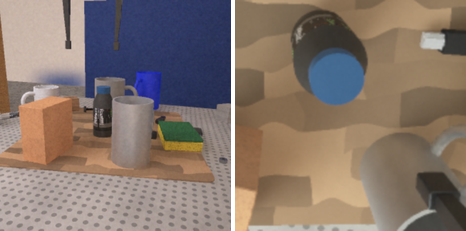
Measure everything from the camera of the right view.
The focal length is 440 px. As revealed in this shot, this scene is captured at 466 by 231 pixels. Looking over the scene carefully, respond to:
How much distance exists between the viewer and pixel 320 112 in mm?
366

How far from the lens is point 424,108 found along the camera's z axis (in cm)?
37.8

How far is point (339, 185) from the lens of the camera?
0.395m

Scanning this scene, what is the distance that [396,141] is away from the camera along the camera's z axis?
1.212 ft

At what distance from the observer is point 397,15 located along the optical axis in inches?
13.62

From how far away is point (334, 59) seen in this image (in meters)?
0.239
